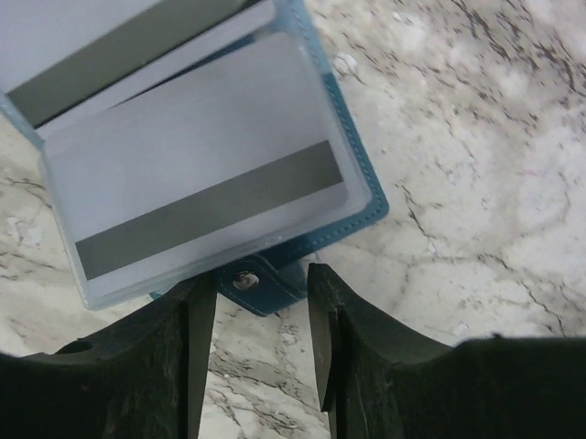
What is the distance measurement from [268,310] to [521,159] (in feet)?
0.371

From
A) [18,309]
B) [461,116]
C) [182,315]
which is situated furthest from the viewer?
[18,309]

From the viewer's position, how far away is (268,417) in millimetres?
208

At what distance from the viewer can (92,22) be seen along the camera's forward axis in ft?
0.375

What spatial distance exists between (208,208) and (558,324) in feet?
0.566

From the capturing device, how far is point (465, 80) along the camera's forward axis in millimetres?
137

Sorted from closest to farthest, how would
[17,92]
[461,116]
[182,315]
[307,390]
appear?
[182,315], [17,92], [461,116], [307,390]

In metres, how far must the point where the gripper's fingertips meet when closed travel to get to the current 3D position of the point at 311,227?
0.040

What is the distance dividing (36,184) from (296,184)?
0.103 m

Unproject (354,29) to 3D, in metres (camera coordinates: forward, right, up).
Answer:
(0.128, 0.020, 0.061)

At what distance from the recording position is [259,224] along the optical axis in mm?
117

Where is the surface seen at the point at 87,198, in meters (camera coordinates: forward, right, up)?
(0.122, -0.065, 0.006)

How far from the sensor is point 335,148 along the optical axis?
11.4 cm

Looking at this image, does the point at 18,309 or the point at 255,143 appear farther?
the point at 18,309

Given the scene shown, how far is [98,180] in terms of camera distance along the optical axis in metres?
0.122

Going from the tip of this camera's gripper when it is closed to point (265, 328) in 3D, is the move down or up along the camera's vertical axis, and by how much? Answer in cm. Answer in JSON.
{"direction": "down", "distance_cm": 3.1}

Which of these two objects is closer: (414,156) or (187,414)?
(187,414)

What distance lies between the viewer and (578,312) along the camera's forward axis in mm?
184

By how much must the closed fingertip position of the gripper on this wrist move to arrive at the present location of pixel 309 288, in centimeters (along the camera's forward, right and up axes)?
(1.3, 1.8, -0.9)

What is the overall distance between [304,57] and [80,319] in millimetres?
148

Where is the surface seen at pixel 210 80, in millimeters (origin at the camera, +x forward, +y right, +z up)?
(117, -25, 41)

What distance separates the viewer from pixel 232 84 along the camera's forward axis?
11.6 centimetres

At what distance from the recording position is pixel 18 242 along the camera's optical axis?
0.156 metres

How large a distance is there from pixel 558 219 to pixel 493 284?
3.7 cm

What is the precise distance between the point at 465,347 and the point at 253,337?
6.16 inches

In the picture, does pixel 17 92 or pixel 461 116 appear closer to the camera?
pixel 17 92

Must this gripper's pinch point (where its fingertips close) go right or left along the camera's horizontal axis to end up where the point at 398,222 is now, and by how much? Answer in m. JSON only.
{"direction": "right", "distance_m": 0.053}
